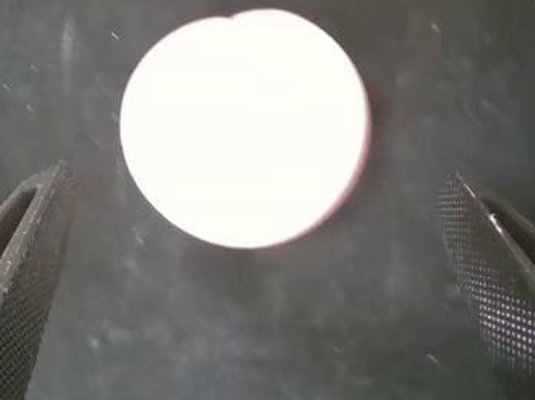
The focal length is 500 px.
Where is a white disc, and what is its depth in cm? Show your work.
Position in the image: (246, 125)
Edge pixels: (124, 151), (367, 110)
Apparent size = √((367 - 124)² + (151 - 110)²) = 246 px
Physical size ≈ 6.8 cm
Distance from the camera = focal length × physical size / apparent size = 500 × 6.8 / 246 = 13.8 cm
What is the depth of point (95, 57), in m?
0.166
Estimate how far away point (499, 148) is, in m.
0.157
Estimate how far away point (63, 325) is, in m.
0.211
